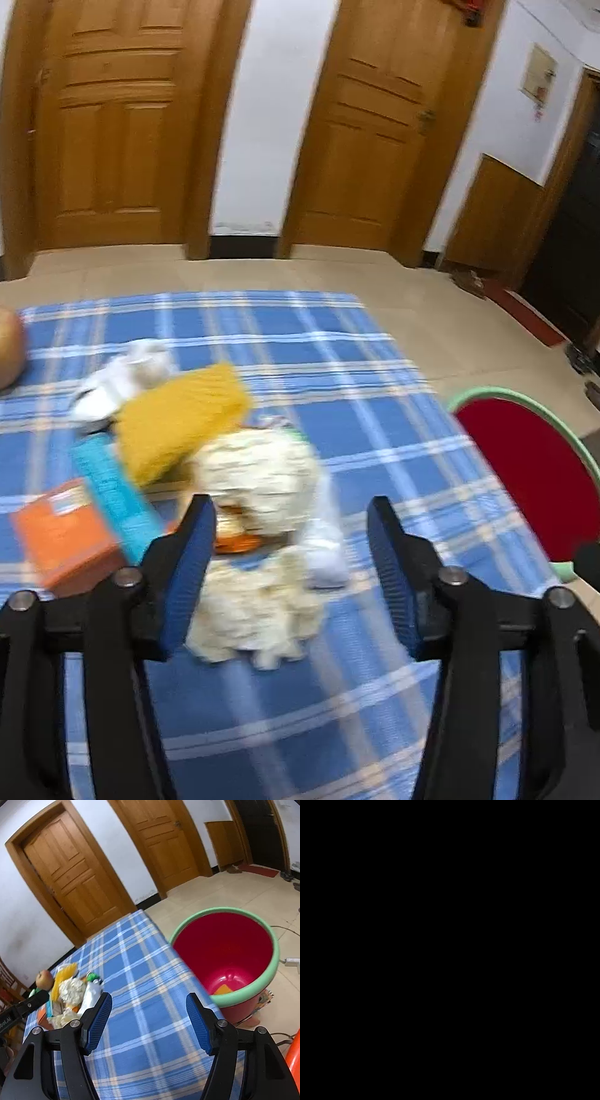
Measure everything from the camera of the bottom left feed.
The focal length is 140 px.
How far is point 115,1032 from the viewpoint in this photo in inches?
7.37

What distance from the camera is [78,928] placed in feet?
6.38

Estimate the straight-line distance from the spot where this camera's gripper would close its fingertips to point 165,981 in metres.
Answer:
0.10

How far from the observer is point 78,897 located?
5.538 feet

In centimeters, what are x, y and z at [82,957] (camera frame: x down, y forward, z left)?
(2.2, 41.6, 21.3)

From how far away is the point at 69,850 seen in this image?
4.211ft

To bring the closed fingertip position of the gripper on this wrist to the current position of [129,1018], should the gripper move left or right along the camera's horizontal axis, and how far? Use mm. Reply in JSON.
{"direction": "left", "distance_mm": 33}

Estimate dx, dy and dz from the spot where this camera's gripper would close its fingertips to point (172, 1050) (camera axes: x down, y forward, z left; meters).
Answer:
(0.076, 0.011, -0.025)

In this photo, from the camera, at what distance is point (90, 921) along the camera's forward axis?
1.94m

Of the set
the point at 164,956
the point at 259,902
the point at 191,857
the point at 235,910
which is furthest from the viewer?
the point at 191,857

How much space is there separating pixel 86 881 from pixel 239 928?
1.88m

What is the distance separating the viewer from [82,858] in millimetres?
1402

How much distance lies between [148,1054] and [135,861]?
1804mm

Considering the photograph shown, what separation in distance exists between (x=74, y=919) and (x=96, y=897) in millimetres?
468

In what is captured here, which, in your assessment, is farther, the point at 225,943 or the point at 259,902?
the point at 259,902

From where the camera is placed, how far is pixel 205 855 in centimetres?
164.8

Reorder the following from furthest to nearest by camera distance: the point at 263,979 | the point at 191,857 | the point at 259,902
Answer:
1. the point at 191,857
2. the point at 259,902
3. the point at 263,979

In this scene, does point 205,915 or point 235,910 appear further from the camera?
point 205,915

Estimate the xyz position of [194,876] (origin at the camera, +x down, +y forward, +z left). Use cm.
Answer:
(-120.5, 202.0, -71.1)

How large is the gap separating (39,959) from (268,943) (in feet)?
7.69

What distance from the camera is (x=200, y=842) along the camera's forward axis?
1.51 m

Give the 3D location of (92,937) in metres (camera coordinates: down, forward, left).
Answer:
(-0.196, 1.989, 0.838)

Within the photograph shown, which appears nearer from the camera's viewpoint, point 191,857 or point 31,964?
point 31,964

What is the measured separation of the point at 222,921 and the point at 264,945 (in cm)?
12.6

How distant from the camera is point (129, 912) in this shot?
2.00 m

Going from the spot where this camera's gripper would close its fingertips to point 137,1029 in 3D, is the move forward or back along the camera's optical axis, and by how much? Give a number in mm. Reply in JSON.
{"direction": "forward", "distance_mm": 52}

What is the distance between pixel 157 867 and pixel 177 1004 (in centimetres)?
204.3
